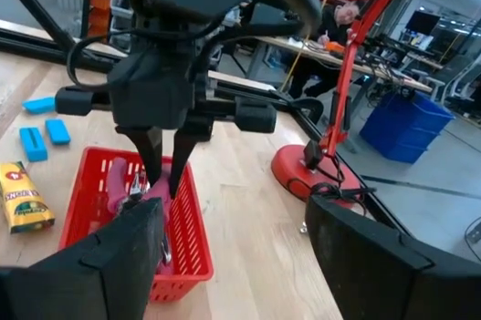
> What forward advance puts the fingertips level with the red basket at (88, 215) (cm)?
16.0
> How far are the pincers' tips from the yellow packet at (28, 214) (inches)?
9.1
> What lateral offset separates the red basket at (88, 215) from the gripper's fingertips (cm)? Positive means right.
-12.9
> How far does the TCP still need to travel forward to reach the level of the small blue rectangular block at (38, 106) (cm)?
32.4
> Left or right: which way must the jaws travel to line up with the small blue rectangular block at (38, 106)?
left
